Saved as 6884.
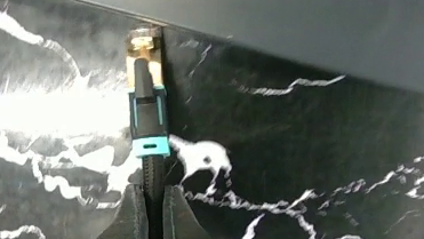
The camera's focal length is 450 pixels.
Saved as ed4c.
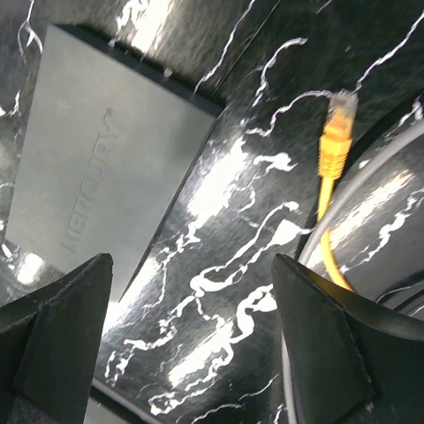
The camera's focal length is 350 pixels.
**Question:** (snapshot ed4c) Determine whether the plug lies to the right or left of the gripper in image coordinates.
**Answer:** Right.

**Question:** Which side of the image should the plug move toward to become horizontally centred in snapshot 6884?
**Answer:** Right.

